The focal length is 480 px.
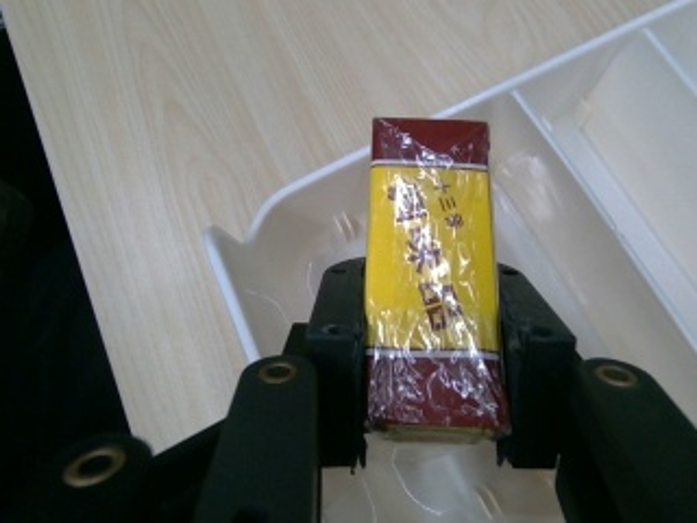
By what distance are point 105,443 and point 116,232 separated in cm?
20.0

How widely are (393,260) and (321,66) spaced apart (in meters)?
0.197

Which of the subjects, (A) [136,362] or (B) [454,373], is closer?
(B) [454,373]

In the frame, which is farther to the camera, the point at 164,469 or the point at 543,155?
the point at 543,155

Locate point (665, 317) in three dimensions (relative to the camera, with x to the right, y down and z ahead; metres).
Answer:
(0.131, 0.023, 0.188)

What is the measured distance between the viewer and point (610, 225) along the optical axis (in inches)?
8.10

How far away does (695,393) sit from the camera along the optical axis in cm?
18.2

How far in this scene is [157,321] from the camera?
223mm

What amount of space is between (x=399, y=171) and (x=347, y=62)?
182 millimetres

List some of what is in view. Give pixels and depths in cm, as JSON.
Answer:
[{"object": "white tray", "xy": [674, 164], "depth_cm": 19.1}]

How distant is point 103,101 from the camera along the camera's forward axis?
262 mm

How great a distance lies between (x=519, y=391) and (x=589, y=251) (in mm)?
155

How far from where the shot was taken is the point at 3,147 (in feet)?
1.267

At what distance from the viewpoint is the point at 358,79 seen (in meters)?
0.247

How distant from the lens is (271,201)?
176mm

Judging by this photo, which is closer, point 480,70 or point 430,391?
point 430,391

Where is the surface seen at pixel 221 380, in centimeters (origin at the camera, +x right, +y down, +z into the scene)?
(-5.6, 5.2, 21.2)

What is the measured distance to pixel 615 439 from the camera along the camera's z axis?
0.055 m
